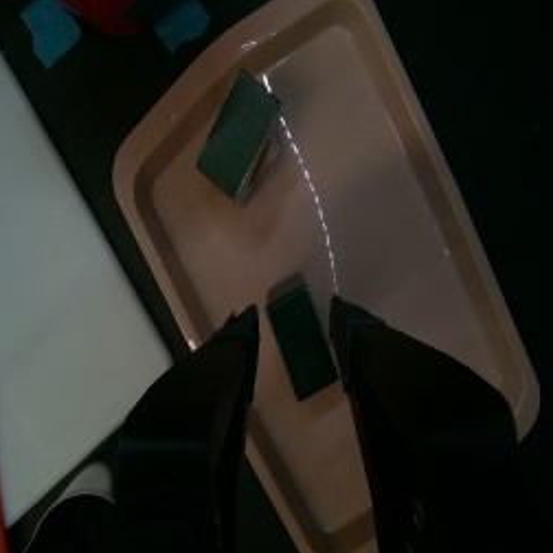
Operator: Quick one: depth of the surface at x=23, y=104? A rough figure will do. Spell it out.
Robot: Eighteen centimetres
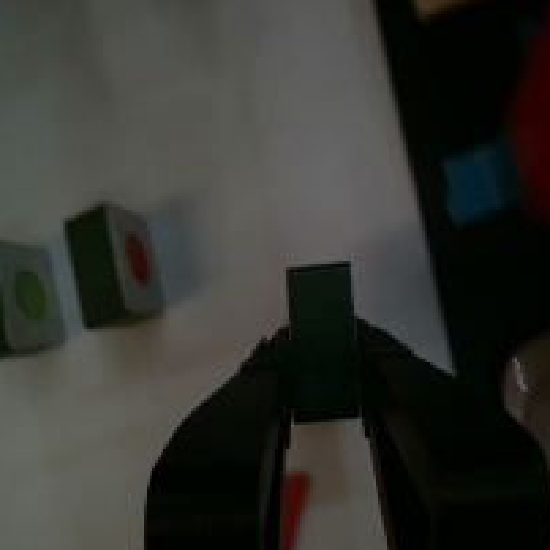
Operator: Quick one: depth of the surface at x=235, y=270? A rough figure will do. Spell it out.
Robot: Twenty-two centimetres
